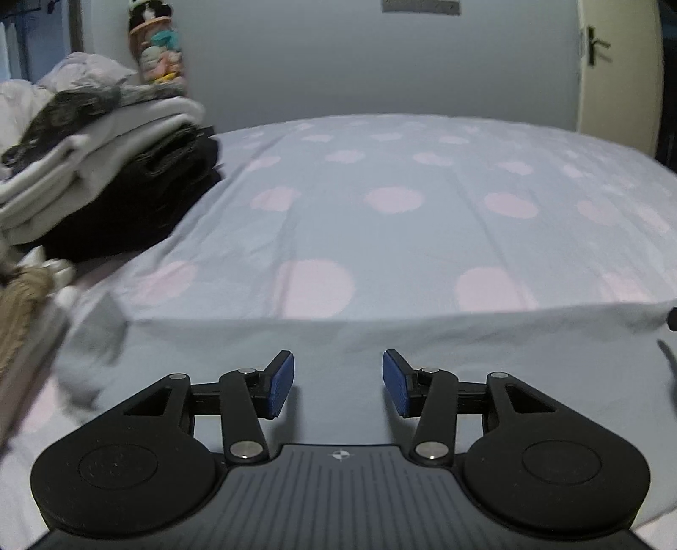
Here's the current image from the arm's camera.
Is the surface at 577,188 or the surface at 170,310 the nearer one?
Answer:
The surface at 170,310.
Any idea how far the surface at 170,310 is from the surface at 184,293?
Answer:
Approx. 0.9 in.
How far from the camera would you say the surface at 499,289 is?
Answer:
Approx. 9.0 in.
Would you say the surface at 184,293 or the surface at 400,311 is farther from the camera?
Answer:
The surface at 184,293.
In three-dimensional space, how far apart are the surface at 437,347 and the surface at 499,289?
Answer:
Approx. 3.2 in.
